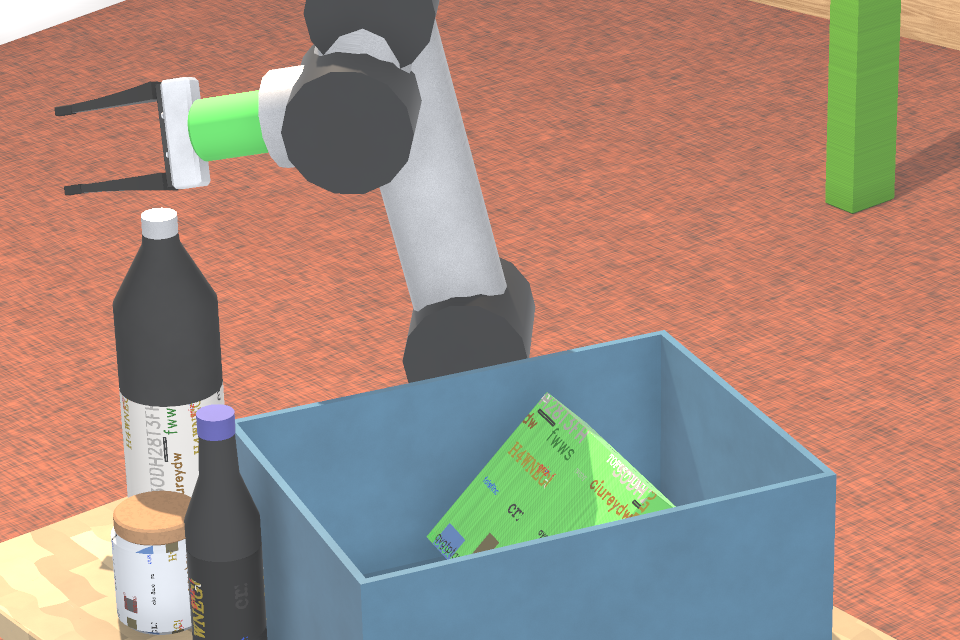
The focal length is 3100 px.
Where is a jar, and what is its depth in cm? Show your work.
Position in the image: (151, 562)
Endpoints: (113, 563), (186, 562)
Apparent size = √((186 - 113)² + (563 - 562)²) = 73 px
Physical size ≈ 6.2 cm
Distance = focal length · physical size / apparent size = 3100 · 6.2 / 73 = 263.3 cm
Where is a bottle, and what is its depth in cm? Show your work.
Position in the image: (223, 539)
Endpoints: (184, 525), (259, 520)
Apparent size = √((259 - 184)² + (525 - 520)²) = 75 px
Physical size ≈ 5.9 cm
Distance = focal length · physical size / apparent size = 3100 · 5.9 / 75 = 243.9 cm
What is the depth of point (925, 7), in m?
5.74
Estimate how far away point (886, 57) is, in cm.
494.8
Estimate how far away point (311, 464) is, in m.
2.57
